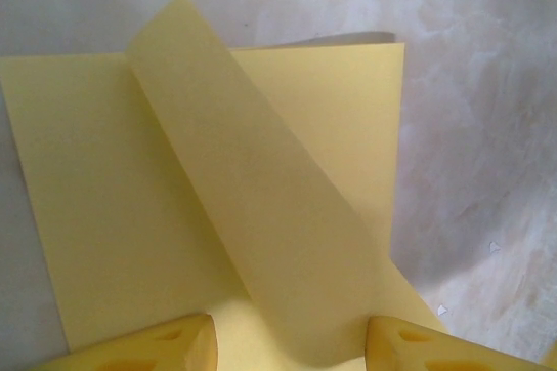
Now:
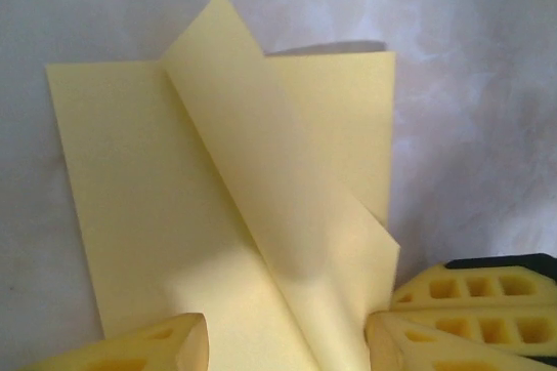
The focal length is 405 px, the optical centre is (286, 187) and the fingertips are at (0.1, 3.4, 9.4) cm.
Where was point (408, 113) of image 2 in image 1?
[408, 97]
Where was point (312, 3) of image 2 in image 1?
out of view
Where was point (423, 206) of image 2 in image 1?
[420, 198]
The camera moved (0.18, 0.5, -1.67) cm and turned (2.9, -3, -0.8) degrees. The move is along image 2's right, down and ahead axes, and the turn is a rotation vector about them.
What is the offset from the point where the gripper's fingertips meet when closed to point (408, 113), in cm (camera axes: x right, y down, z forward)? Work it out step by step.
Same point in image 1: (408, 97)
Lens distortion: small
With the camera's turn undone = (408, 97) rotated by (-2.9, 3, 0.8) degrees = (431, 119)
Shift in x = 431 - 408 = 23 px
Pixels from centre = 431 - 286 = 145 px
Depth = (focal length * move right - pixels from centre * move ahead) / shift = (405 * 0.18 - 145 * (-1.67)) / 23 = (72.9 - (-242.15)) / 23 = 315.05 / 23 = 13.7 cm
Right of the camera = (x - centre x) * depth / focal length = (408 - 286) * 13.7 / 405 = 4.1 cm
Down from the camera = (y - centre y) * depth / focal length = (113 - 187) * 13.7 / 405 = -2.5 cm
Offset = (right, down, depth) - fingertips = (4.1, -2.5, 13.7) - (0.1, 3.4, 9.4) = (4.0, -5.9, 4.3) cm
Between the fingers? no
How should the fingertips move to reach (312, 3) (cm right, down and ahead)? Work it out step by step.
Same point in image 1: out of view, so can't triangulate
Estimated depth ≈ 10.6 cm
Right of the camera = (x - centre x) * depth / focal length = (312 - 286) * 10.6 / 405 = 0.7 cm
Down from the camera = (y - centre y) * depth / focal length = (3 - 187) * 10.6 / 405 = -4.8 cm
Offset = (right, down, depth) - fingertips = (0.7, -4.8, 10.6) - (0.1, 3.4, 9.4) = (0.6, -8.2, 1.2) cm
Between the fingers? no
